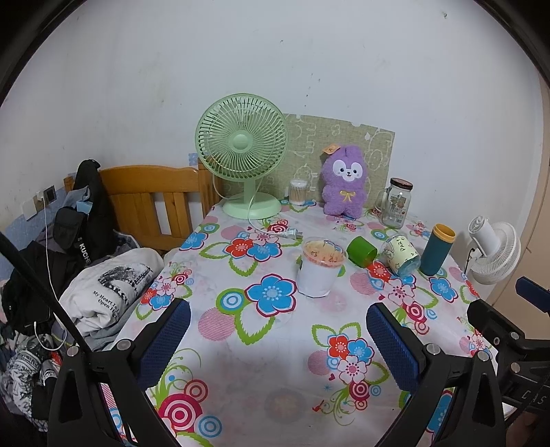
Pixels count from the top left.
1. At what distance from the camera does point (314, 159) appear? Report lengths in cm. Round it.
63 centimeters.
2. Could you estimate how far point (160, 290) is from the camera? Report lengths in cm. Round it.
32 centimeters.
3. Tell me by how much point (192, 198) is farther from the camera than point (340, 203). Report lengths in cm. Round it.
14 centimeters.
